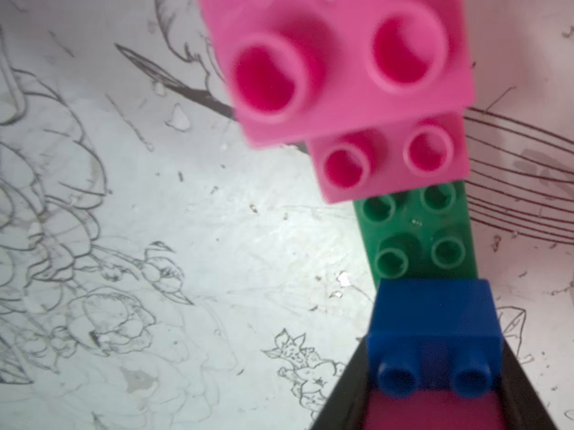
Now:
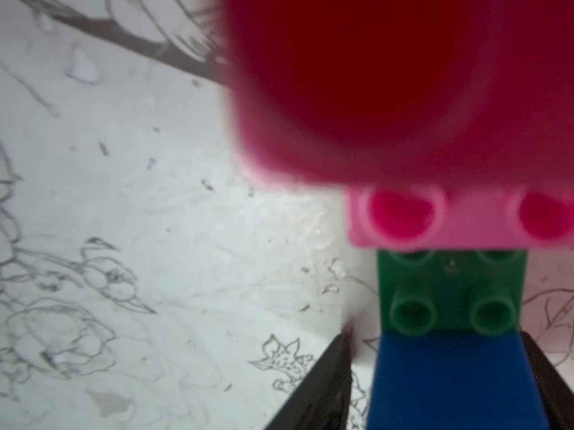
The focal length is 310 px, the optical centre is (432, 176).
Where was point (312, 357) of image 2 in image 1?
[313, 349]
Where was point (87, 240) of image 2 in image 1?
[152, 243]
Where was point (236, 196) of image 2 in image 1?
[274, 218]
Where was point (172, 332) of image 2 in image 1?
[204, 321]
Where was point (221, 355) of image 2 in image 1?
[240, 344]
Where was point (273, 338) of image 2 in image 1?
[285, 331]
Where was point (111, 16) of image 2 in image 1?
[207, 88]
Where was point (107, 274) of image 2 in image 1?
[161, 270]
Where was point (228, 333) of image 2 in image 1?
[248, 325]
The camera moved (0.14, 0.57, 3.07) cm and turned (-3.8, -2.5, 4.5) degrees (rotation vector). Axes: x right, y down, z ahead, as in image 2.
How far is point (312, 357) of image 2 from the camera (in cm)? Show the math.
In image 1: (313, 349)
Lens distortion: small, but non-square pixels can throw off triangulation
Depth by eye ≈ 9.8 cm
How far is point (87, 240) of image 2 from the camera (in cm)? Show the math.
In image 1: (152, 243)
Lens distortion: small
Without the rotation = (152, 243) rotated by (3.8, 2.5, -4.5) degrees = (184, 240)
Disparity in x = 184 − 87 = 97 px
Pixels from centre = 184 − 432 = -248 px
Depth = (focal length × move right − pixels from centre × move ahead) / disparity = (310 × 0.14 − (-248) × 3.07) / 97 = (43.4 − (-761.36)) / 97 = 804.76 / 97 = 8.3 cm
